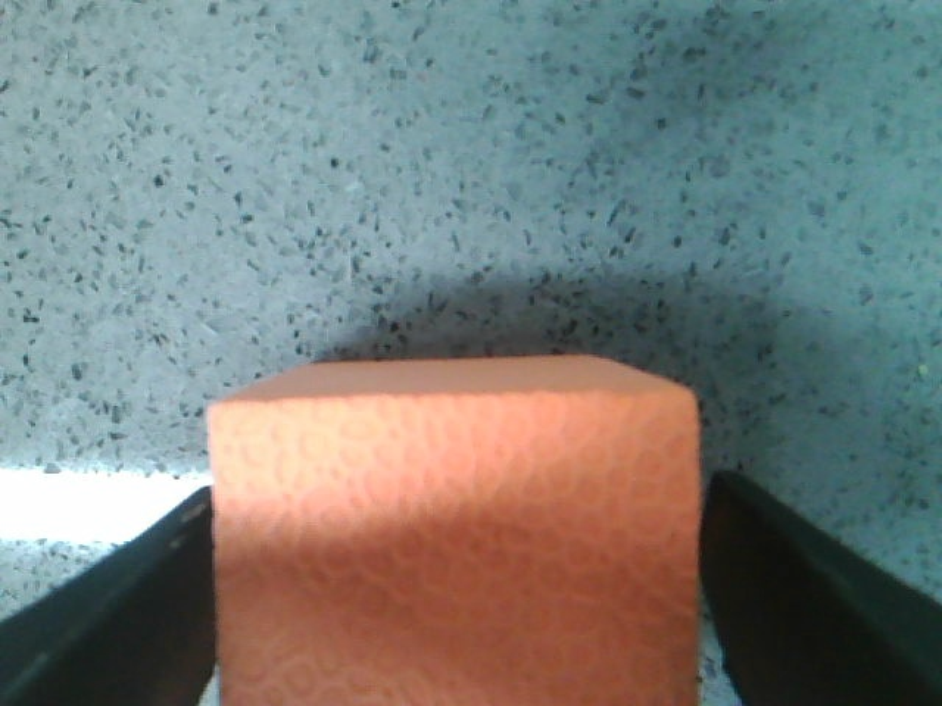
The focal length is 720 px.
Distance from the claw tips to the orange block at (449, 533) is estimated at 1.2 in.
